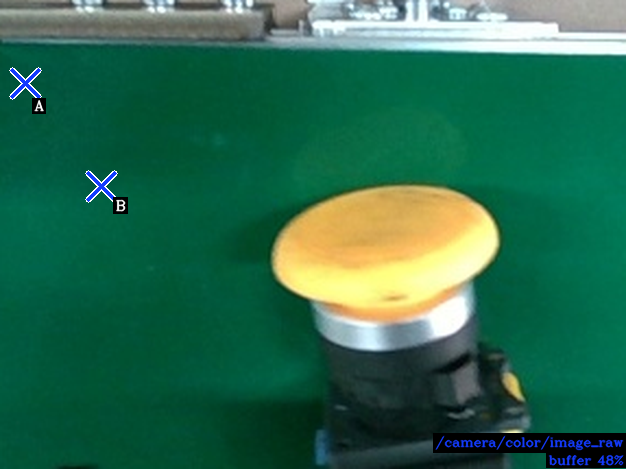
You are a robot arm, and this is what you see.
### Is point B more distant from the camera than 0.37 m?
No.

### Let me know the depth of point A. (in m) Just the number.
0.161

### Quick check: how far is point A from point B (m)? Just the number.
0.024

